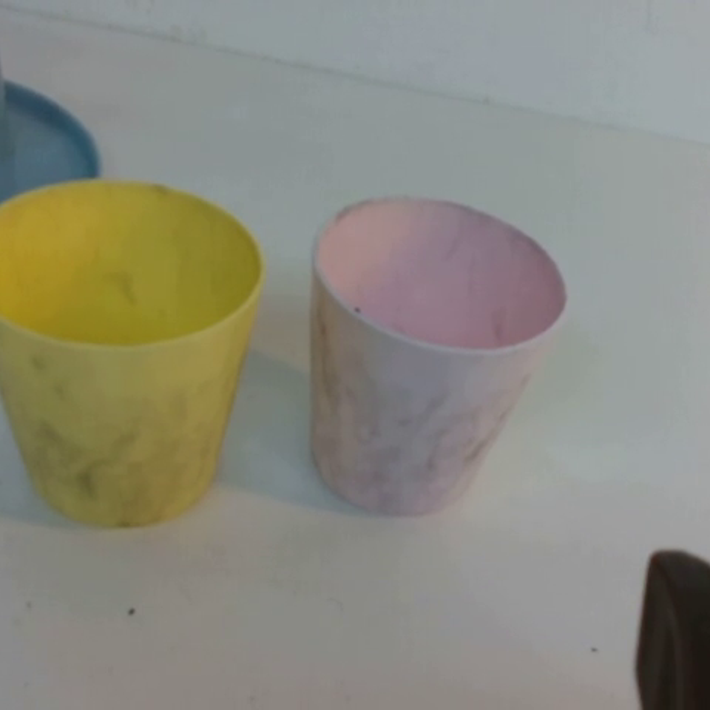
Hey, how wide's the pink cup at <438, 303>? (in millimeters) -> The pink cup at <438, 303>: about 67 mm.
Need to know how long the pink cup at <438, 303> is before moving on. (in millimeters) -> 103 mm.
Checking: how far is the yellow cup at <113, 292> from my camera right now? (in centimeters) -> The camera is 28.1 cm from the yellow cup at <113, 292>.
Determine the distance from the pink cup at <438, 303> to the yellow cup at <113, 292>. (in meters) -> Roughly 0.109 m.
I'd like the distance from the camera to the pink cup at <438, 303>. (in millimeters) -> It's 316 mm away.
